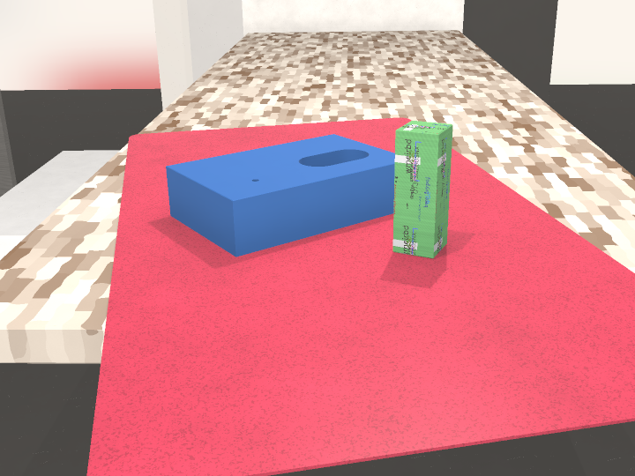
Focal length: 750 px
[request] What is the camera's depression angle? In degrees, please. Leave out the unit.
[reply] 22
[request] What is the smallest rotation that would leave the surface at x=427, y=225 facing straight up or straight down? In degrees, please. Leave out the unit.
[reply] 90
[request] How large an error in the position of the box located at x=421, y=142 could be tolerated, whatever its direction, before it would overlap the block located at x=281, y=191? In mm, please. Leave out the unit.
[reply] 51
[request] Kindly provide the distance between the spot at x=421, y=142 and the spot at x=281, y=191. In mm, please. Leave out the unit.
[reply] 116
